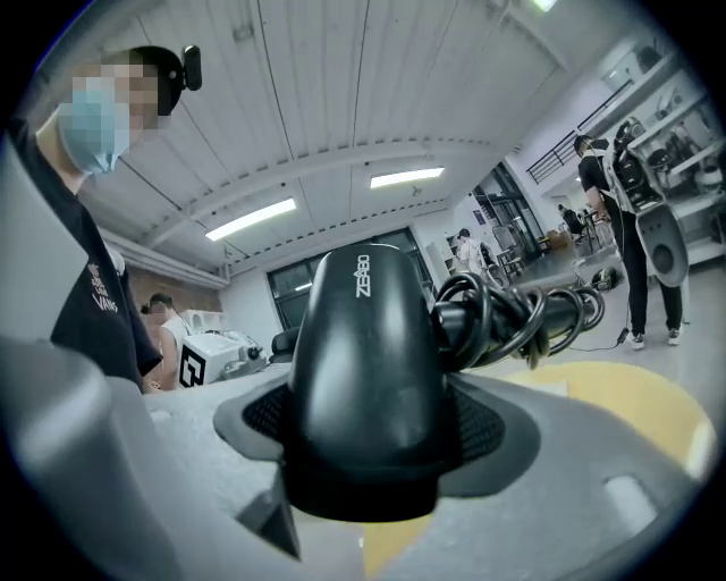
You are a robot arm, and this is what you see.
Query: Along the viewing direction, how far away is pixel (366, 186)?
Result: 2.63 m or so.
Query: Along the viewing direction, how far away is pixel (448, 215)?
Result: 4.01 m or so.
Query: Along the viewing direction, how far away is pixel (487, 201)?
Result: 4.72 m or so.
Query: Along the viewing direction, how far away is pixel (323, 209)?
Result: 2.82 m or so.
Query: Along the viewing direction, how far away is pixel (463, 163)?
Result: 2.62 m or so.
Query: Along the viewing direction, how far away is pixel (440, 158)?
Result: 2.37 m or so.
